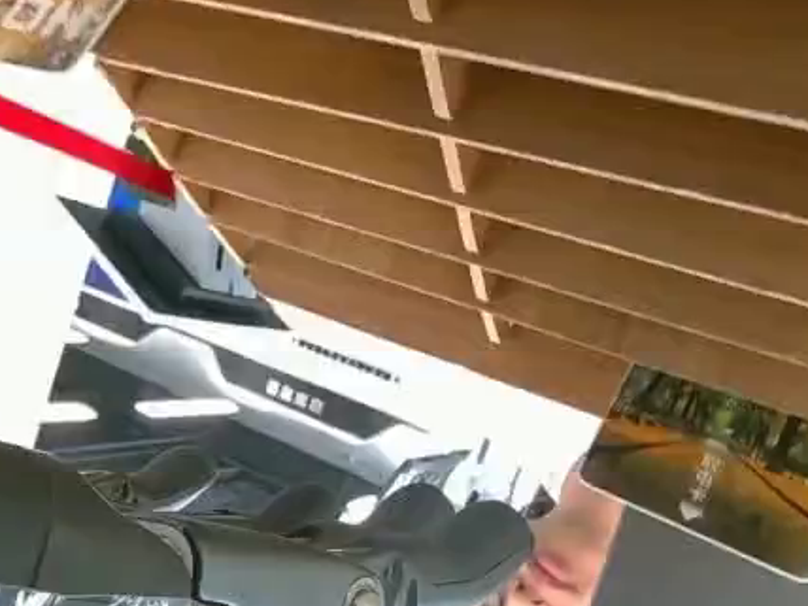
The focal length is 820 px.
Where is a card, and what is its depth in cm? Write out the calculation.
Pixel: (729, 469)
Endpoints: (695, 533), (746, 399)
Apparent span = √((746 - 695)² + (533 - 399)²) = 143 px
Real span ≈ 3.6 cm
Distance = focal length · real span / apparent span = 820 · 3.6 / 143 = 20.6 cm
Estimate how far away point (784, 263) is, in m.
0.159
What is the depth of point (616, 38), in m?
0.132
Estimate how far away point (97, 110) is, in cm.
394.0
